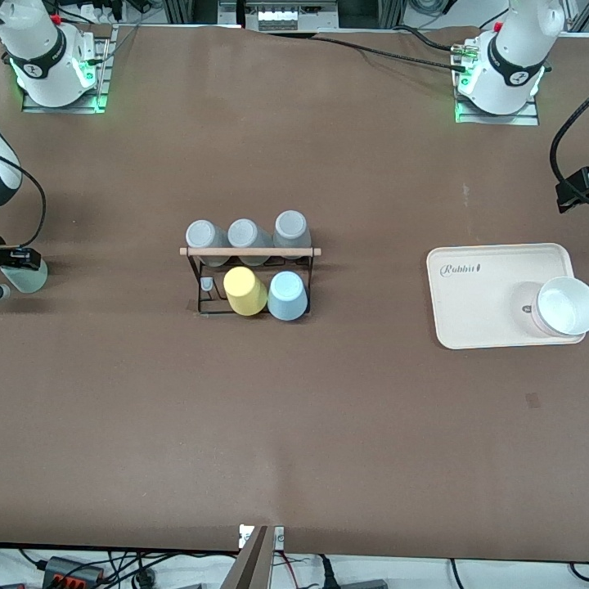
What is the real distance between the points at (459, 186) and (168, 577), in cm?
99.3
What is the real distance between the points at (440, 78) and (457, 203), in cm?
33.8
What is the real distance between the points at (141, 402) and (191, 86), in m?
0.76
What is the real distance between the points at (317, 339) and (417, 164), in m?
0.47
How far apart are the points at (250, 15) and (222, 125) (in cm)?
123.8
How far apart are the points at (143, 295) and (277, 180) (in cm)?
39.5
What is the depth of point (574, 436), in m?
1.02
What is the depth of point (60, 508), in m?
0.98
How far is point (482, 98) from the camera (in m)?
1.24
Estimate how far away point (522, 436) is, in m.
1.03
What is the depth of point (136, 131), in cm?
125.3
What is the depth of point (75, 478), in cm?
100.1
